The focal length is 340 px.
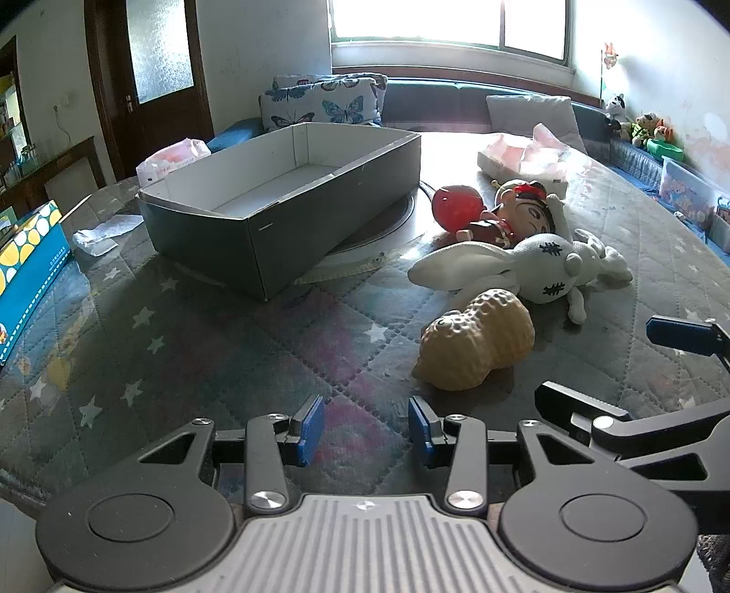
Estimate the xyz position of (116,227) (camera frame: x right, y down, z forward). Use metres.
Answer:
(-0.371, -0.136, 0.385)

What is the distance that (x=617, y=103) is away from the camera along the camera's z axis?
1.548m

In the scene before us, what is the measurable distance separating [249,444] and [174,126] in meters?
2.559

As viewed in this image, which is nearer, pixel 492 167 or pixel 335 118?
pixel 492 167

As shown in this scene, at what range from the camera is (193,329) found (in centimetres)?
23.0

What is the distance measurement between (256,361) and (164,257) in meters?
0.199

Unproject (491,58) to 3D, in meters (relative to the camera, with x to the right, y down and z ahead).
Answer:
(0.984, -2.082, 1.965)

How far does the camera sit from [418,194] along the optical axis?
15.42 inches

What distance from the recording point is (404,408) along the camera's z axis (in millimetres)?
180

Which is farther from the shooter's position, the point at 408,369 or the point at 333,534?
the point at 408,369

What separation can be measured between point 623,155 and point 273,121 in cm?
218.0

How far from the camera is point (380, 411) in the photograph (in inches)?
7.07

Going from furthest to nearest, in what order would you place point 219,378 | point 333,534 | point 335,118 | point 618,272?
point 335,118, point 618,272, point 219,378, point 333,534

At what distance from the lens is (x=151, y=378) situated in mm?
197

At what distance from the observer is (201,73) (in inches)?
58.04

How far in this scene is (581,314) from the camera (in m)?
0.213

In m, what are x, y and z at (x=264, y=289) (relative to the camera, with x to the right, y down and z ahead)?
(-0.075, -0.021, 0.238)

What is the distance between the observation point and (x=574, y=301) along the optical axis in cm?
22.2

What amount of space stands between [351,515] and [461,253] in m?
0.187

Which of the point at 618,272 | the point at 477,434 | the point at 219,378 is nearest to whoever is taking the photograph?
the point at 477,434

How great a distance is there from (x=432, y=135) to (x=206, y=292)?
0.570m

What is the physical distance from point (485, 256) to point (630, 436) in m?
0.154

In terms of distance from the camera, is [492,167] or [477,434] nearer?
[477,434]
